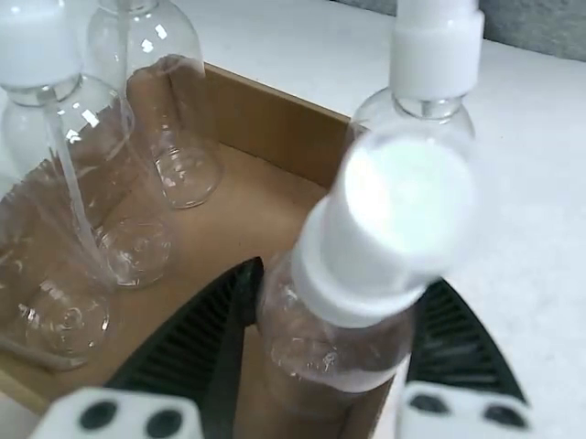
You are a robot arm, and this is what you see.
The range from the camera to the spot at pixel <531, 100> is 28.8 cm.
Of the spot at pixel <243, 115> and the spot at pixel <154, 23>, the more distant from the viewpoint is the spot at pixel <243, 115>.
Along the camera's viewing axis, the spot at pixel <96, 358> is 17.6 cm out.
Measured point to point, the spot at pixel <243, 115> and the spot at pixel <531, 100> are 20.6 cm apart.
Comparing the spot at pixel <129, 277> with the spot at pixel <43, 387>, the nearer to the camera is the spot at pixel <43, 387>.
The spot at pixel <187, 346> appears at a camera distance of 9.4 cm.
